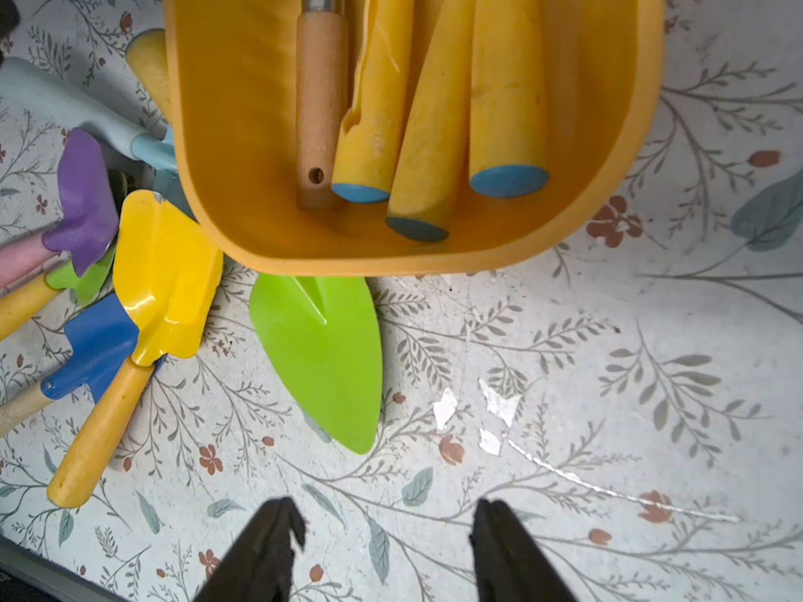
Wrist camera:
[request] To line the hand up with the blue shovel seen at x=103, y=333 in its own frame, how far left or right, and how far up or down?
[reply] left by 19.4 cm; down by 8.0 cm
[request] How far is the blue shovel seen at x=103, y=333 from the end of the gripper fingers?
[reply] roughly 28.1 cm
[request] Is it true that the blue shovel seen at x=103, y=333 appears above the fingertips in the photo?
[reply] yes
